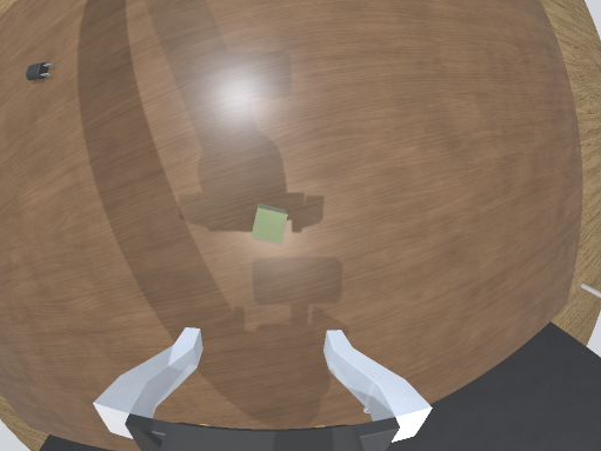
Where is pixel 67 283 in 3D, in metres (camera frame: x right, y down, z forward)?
(-0.299, 0.077, 0.235)

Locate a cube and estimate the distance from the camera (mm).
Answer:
(269,223), 229 mm

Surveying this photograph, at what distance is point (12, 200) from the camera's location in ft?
0.64

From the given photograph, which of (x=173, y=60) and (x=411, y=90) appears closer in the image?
(x=173, y=60)

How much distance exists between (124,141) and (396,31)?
326mm

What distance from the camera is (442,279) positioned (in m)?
0.31

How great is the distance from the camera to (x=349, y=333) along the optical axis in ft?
0.99

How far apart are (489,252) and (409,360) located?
197 mm

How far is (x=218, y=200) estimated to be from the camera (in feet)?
0.80

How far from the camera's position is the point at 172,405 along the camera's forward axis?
11.78 inches

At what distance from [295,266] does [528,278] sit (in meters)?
0.44

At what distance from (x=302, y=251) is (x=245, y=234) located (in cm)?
6.1

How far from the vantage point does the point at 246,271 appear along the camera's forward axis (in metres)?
0.27

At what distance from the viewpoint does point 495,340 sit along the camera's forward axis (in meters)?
0.37

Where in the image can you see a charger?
(38, 71)

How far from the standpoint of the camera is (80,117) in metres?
0.20

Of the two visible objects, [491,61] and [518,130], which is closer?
[491,61]

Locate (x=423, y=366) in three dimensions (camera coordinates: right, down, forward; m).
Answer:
(0.203, 0.222, 0.344)
